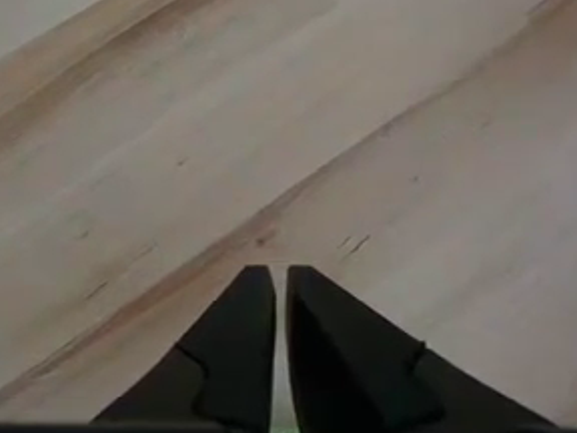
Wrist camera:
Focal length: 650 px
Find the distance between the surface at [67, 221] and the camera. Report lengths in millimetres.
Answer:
215 millimetres
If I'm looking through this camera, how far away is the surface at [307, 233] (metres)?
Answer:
0.24 metres
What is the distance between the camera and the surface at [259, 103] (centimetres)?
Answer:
24 centimetres
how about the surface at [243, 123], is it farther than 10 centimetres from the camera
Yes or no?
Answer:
Yes
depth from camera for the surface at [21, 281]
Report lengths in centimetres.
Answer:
21 centimetres
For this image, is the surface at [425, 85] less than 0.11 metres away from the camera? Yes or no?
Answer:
No
